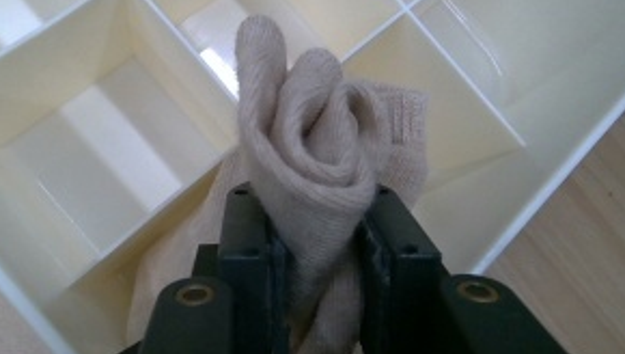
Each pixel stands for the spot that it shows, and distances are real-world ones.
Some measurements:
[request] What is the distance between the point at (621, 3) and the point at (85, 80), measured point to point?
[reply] Just about 18.5 centimeters.
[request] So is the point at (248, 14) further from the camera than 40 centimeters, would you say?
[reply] No
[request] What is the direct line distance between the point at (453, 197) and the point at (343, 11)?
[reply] It's about 7.8 centimeters.
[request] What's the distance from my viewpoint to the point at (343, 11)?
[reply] That's 17.6 centimeters.
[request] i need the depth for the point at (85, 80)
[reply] I'd estimate 15.7 centimeters.
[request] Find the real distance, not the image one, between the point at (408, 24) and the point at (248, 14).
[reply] About 6.6 centimeters, straight-line.
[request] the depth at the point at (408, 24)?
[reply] 15.6 centimeters or so.
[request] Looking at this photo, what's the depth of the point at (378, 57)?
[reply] The depth is 17.5 centimeters.
